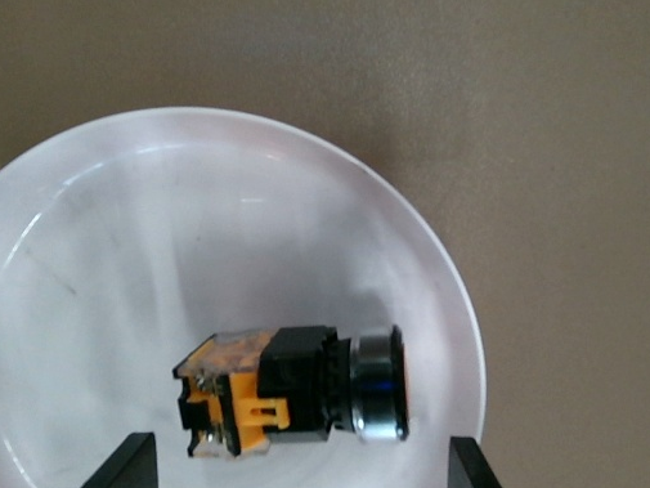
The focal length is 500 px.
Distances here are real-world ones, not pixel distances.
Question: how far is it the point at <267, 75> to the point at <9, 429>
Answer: I'd say 15.4 centimetres.

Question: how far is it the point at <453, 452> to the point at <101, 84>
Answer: I'd say 15.7 centimetres.

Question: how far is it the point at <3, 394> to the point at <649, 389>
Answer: I'd say 23.3 centimetres.

